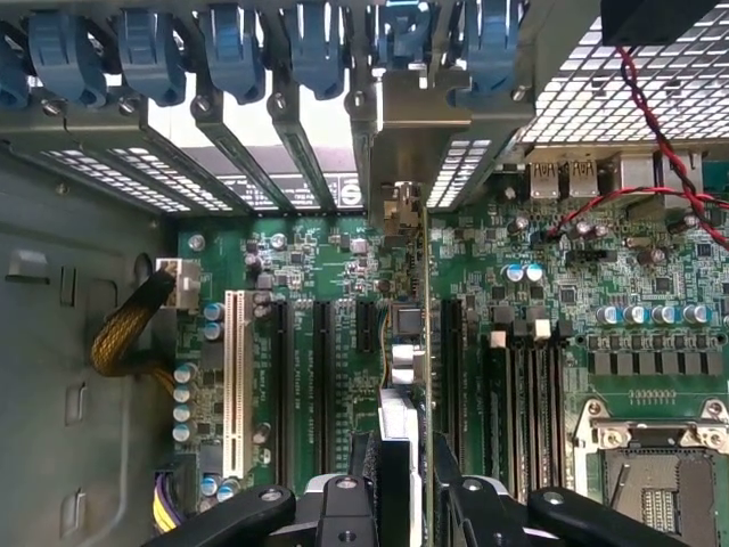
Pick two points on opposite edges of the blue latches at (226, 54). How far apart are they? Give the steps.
Actual span ≈ 1.2 cm
Edge pixels: (208, 58), (258, 49)
Apparent span = sqrt((258 - 208)^2 + (58 - 49)^2) = 51 px
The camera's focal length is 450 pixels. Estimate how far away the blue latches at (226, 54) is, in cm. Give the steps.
Depth = focal length * actual span / apparent span = 450 * 1.2 / 51 = 10.6 cm
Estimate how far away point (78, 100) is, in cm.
11.1
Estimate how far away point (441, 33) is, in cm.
11.0
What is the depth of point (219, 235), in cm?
22.7
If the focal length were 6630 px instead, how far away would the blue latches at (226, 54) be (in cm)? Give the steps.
Depth = focal length * actual span / apparent span = 6630 * 1.2 / 51 = 156.0 cm
